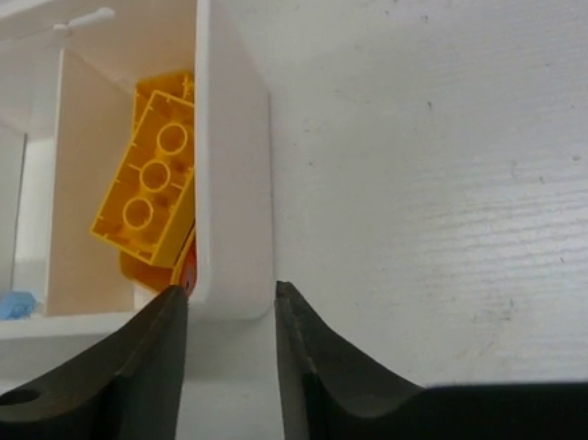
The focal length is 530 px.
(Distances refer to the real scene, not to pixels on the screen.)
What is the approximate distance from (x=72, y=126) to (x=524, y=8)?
209 millimetres

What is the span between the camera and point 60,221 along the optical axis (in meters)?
0.220

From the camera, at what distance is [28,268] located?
0.296 meters

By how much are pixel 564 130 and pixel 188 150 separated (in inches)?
6.03

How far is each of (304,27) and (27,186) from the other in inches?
7.43

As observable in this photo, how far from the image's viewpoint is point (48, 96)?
0.912ft

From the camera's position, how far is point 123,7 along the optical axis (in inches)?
8.52

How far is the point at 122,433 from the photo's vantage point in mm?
71

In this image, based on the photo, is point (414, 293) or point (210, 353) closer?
point (414, 293)

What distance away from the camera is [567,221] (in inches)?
8.55

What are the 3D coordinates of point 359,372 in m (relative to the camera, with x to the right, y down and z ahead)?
(0.010, 0.024, 0.085)

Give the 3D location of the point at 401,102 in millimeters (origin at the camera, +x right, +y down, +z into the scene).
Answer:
(49, -55, 251)

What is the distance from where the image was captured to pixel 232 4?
296 mm

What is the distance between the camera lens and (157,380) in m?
0.095

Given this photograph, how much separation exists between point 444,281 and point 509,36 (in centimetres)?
11.2

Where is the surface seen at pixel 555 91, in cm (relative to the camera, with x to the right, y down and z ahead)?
(10.9, -5.4, 23.0)

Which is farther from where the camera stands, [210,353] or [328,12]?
[328,12]

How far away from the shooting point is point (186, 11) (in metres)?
0.220

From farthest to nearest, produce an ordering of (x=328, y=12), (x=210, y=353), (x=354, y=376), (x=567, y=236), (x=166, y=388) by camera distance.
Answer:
(x=328, y=12) > (x=210, y=353) > (x=567, y=236) > (x=166, y=388) > (x=354, y=376)

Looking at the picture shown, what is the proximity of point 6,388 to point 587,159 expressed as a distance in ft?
1.033

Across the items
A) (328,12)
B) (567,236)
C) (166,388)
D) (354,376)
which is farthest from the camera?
(328,12)

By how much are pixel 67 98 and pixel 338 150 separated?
0.420 ft

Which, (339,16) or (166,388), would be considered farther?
(339,16)
